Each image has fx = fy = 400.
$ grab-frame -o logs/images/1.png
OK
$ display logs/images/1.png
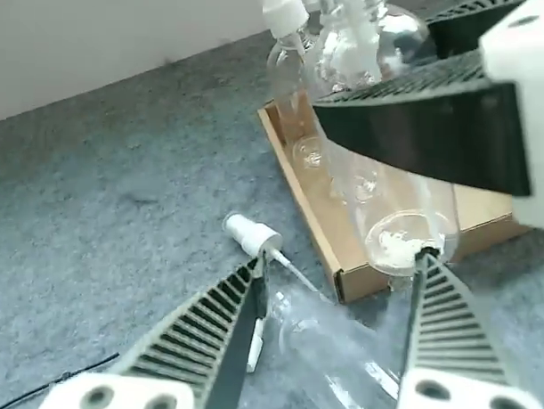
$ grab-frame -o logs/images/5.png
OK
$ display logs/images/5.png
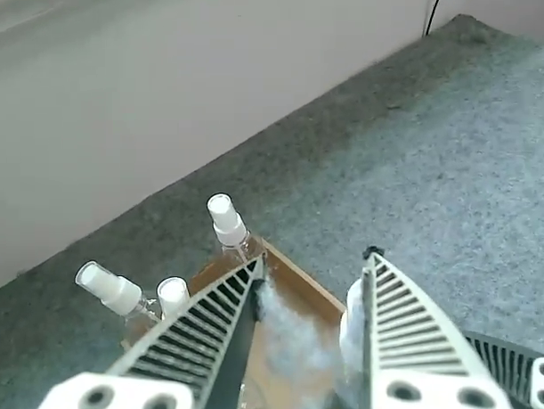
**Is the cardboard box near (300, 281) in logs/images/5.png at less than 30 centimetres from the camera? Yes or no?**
no

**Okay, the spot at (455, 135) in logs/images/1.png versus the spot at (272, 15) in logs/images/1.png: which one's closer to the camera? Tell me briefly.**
Pretty sure it's the spot at (455, 135) in logs/images/1.png.

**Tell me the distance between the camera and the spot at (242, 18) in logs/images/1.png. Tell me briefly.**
The spot at (242, 18) in logs/images/1.png sits about 42.6 centimetres away.

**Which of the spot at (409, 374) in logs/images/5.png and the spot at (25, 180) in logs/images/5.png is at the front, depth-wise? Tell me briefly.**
the spot at (409, 374) in logs/images/5.png

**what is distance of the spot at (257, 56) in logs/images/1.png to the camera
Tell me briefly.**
I'd say 41.4 centimetres.

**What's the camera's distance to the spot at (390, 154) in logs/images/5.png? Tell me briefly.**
I'd say 48.3 centimetres.

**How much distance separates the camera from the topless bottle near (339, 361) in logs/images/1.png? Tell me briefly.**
I'd say 22.2 centimetres.

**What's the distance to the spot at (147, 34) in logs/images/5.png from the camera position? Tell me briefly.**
I'd estimate 39.6 centimetres.

